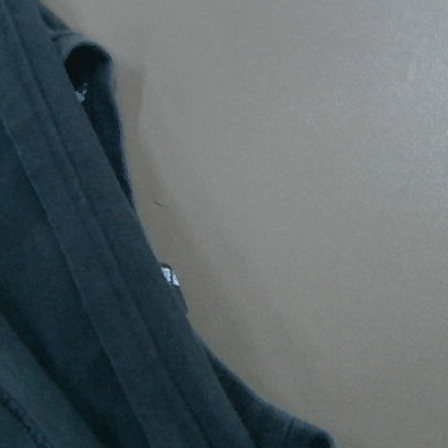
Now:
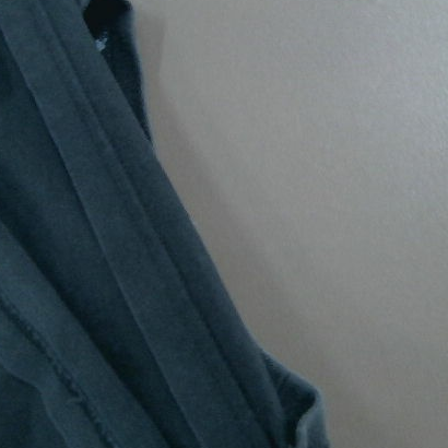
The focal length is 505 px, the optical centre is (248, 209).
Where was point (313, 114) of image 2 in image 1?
[344, 227]
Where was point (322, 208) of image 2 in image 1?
[355, 336]
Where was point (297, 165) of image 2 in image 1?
[327, 285]
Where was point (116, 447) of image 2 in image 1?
out of view
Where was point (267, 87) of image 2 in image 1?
[293, 195]
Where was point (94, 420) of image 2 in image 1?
out of view
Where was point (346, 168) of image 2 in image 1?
[382, 291]
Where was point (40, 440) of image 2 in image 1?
out of view
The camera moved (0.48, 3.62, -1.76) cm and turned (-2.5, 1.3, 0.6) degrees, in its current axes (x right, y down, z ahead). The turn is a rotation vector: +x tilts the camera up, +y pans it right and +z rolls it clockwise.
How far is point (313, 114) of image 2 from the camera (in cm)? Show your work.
In image 1: (344, 227)
Lens distortion: small
Corrected for the turn = (344, 227) rotated by (2.5, -1.3, -0.6) degrees = (332, 204)
Shift in y = 204 − 114 = 90 px
Pixels from centre = 204 − 209 = -5 px
Depth = (focal length × move down − pixels from centre × move ahead) / shift = (505 × 3.62 − (-5) × (-1.76)) / 90 = (1828.1 − 8.8) / 90 = 1819.3 / 90 = 20.2 cm
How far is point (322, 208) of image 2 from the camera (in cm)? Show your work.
In image 1: (355, 336)
Lens distortion: small
Corrected for the turn = (355, 336) rotated by (2.5, -1.3, -0.6) degrees = (343, 311)
Shift in y = 311 − 208 = 103 px
Pixels from centre = 311 − 209 = 102 px
Depth = (focal length × move down − pixels from centre × move ahead) / shift = (505 × 3.62 − 102 × (-1.76)) / 103 = (1828.1 − (-179.52)) / 103 = 2007.62 / 103 = 19.5 cm
